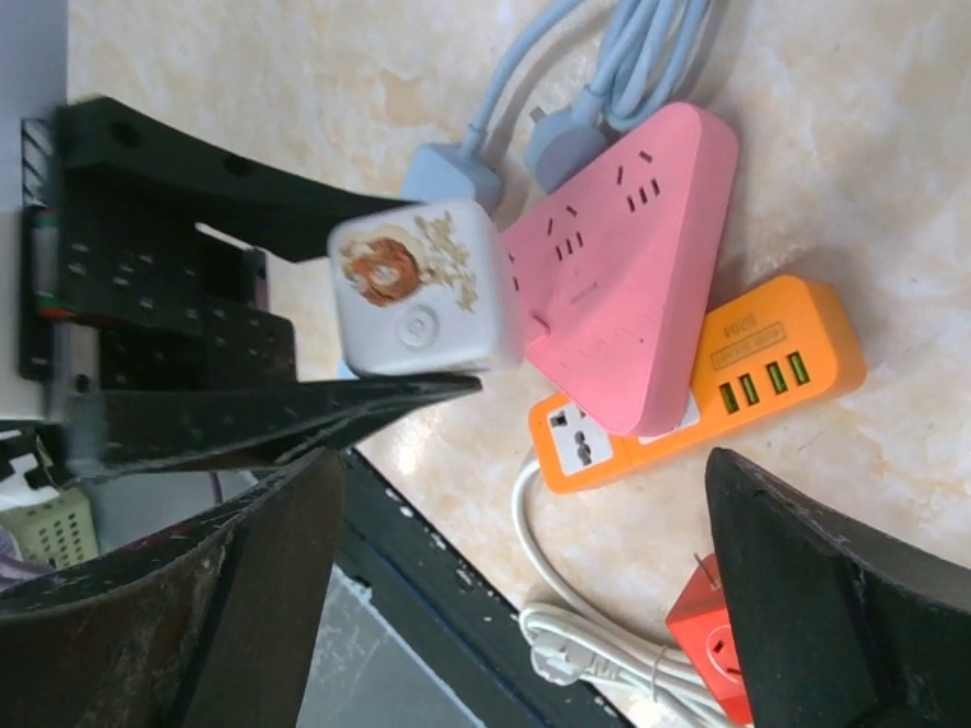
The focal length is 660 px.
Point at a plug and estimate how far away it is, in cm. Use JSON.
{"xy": [448, 175], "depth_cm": 32.6}
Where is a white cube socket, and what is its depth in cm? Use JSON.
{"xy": [425, 299], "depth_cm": 22.0}
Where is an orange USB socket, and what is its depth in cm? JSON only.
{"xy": [779, 352], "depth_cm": 25.6}
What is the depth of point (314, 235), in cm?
24.0
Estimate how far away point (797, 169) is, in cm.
26.7
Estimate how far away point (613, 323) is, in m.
0.272
